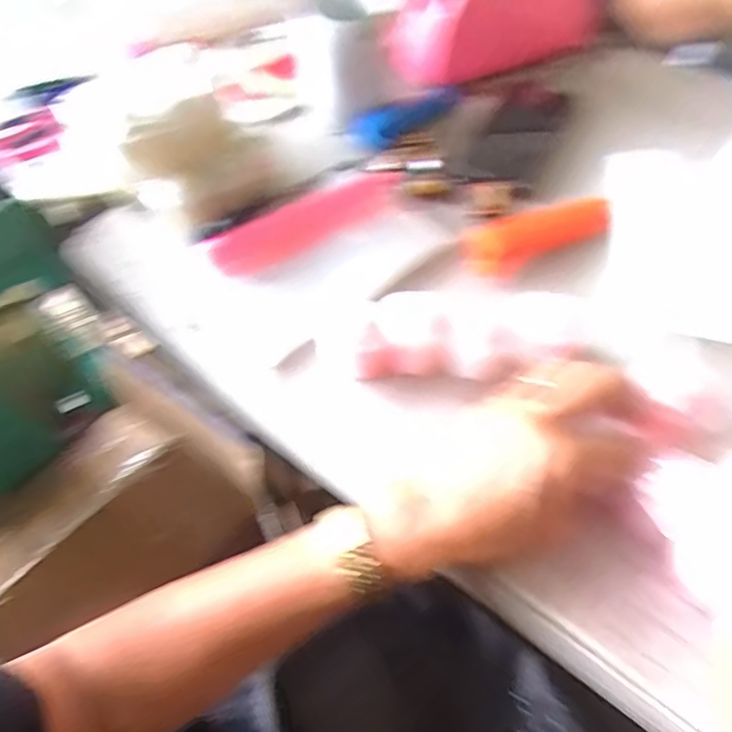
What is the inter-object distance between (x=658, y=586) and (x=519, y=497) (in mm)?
86

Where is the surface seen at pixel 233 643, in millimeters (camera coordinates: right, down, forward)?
(-65, 136, 271)

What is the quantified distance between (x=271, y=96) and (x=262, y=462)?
378 millimetres

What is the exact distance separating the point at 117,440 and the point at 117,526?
0.138 meters

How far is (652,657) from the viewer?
263 mm

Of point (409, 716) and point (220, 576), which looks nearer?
point (220, 576)

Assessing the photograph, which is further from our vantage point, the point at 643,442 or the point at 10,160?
the point at 10,160

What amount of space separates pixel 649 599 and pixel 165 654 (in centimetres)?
23.8

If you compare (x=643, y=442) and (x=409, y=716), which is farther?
(x=409, y=716)

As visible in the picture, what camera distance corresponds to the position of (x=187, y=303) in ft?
1.343

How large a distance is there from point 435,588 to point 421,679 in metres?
0.066

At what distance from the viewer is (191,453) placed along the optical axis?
0.562 metres

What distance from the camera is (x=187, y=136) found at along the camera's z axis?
0.432 m

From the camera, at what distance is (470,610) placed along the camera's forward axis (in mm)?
413

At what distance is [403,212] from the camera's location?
17.50 inches

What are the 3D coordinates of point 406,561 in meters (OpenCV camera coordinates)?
(0.019, 0.092, 0.262)

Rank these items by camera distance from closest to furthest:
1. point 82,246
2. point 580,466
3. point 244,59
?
point 580,466
point 82,246
point 244,59

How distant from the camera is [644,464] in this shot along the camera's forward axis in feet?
0.871

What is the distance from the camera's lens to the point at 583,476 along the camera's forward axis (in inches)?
9.80

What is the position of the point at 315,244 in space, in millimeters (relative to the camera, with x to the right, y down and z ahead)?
(-38, -93, 422)

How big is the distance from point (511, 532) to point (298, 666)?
217mm

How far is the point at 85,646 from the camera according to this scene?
11.01 inches

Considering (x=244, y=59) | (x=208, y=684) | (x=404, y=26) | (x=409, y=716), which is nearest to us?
(x=208, y=684)
